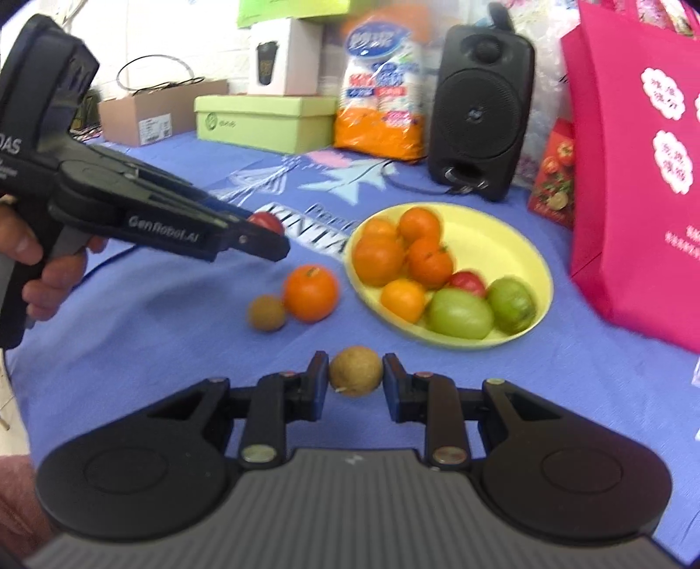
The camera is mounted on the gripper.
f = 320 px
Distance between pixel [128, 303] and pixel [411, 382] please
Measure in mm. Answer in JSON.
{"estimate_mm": 237}

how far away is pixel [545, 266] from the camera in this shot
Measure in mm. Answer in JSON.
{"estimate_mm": 262}

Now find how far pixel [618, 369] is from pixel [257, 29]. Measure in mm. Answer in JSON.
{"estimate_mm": 696}

